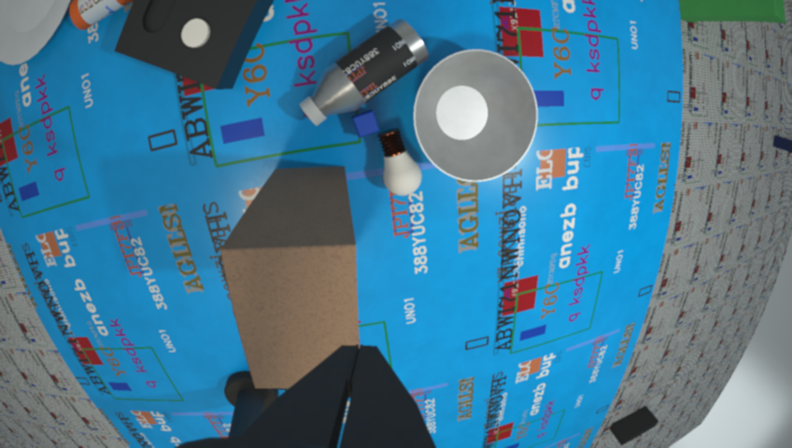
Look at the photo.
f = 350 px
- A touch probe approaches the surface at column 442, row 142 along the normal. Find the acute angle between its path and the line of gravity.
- 51°
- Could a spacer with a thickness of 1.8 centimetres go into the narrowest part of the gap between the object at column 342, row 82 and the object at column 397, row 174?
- Yes
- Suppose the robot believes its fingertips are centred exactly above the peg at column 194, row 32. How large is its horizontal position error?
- 21.3 centimetres
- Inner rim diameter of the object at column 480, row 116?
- 13.7 centimetres
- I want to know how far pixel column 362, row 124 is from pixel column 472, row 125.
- 13.1 centimetres
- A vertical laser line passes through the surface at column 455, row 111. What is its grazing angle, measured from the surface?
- 90°
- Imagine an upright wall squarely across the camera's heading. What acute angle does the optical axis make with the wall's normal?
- 67°
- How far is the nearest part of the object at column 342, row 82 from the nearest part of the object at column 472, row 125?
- 1.8 centimetres
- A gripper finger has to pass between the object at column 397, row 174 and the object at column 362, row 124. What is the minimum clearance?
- 0.4 centimetres
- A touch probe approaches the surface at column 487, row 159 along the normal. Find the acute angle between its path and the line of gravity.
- 55°
